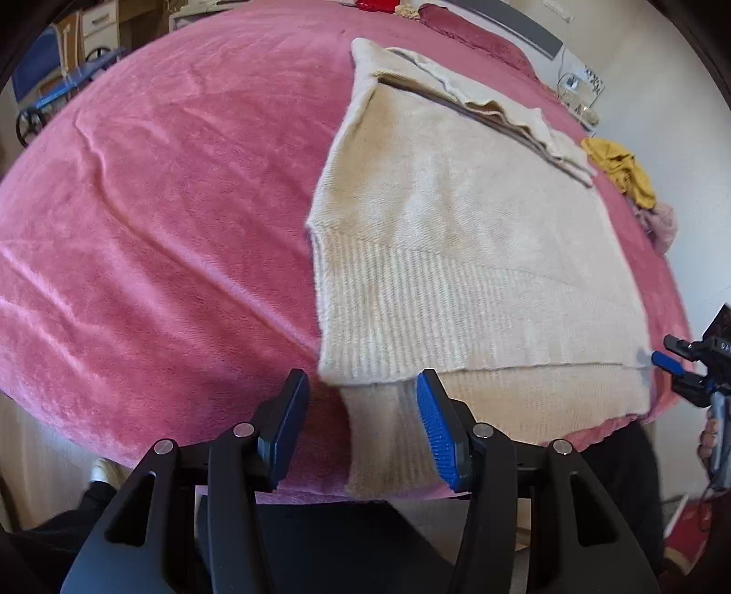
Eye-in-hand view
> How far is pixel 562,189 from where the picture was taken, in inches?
That's 11.2 in.
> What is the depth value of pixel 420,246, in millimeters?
Looks like 169 mm.
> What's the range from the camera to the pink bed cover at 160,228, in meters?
The pink bed cover at 160,228 sits about 0.133 m away.
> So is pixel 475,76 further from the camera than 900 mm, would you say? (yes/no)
no
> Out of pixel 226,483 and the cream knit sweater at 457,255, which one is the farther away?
the cream knit sweater at 457,255
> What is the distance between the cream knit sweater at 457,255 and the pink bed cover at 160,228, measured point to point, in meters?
Approximately 0.191 m.
